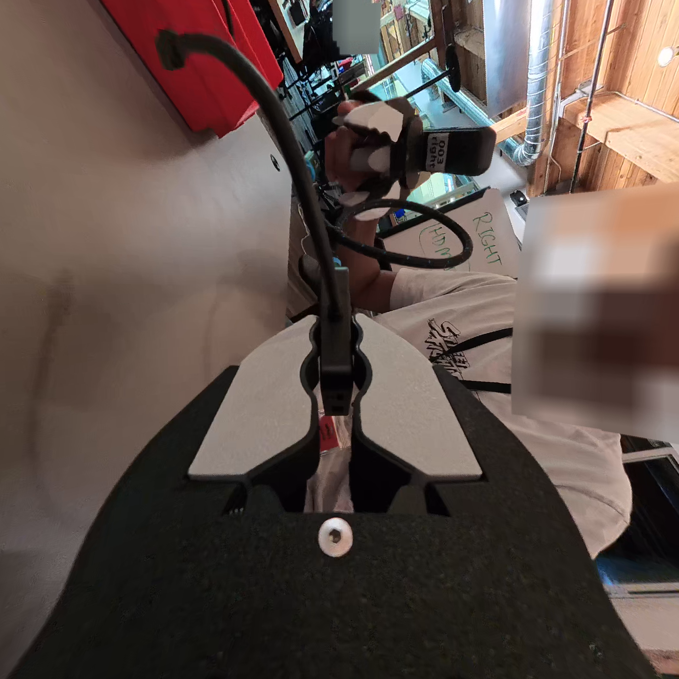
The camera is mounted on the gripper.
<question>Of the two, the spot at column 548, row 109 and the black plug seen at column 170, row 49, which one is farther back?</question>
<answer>Probably the spot at column 548, row 109.</answer>
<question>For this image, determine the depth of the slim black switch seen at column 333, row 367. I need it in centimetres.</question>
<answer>About 10.3 cm.</answer>
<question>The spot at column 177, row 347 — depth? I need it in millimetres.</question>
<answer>234 mm.</answer>
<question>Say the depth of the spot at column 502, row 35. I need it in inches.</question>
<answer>The camera is 125.5 in from the spot at column 502, row 35.</answer>
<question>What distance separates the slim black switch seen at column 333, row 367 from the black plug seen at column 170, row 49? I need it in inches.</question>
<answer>~5.2 in</answer>
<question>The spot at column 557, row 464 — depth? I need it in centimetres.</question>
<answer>34.5 cm.</answer>
